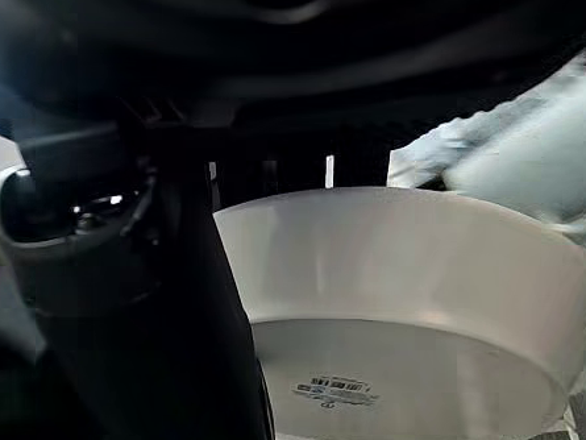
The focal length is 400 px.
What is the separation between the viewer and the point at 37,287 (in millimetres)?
56

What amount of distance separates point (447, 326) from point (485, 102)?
4.6cm

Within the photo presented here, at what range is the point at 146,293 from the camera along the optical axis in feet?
0.19

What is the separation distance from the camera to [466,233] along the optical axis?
0.294 ft

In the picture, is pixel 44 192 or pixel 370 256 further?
pixel 370 256

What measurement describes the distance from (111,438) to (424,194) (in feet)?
0.27

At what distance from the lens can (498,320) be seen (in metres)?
0.09

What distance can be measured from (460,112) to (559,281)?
6.0 cm

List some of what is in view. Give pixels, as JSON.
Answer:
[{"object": "white bowl", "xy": [418, 326]}]

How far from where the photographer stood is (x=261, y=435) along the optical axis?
84 millimetres

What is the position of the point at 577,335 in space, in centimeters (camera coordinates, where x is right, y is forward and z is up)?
(6.9, 10.4, -2.9)

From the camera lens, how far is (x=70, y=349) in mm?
61

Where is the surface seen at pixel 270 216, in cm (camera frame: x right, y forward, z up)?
(-0.5, 9.1, 0.1)

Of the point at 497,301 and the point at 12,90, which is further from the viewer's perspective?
the point at 497,301

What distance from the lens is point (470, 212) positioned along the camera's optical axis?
0.09 metres

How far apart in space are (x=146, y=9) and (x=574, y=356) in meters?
0.12

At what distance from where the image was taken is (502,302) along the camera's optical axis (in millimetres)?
91

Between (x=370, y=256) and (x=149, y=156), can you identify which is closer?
(x=149, y=156)
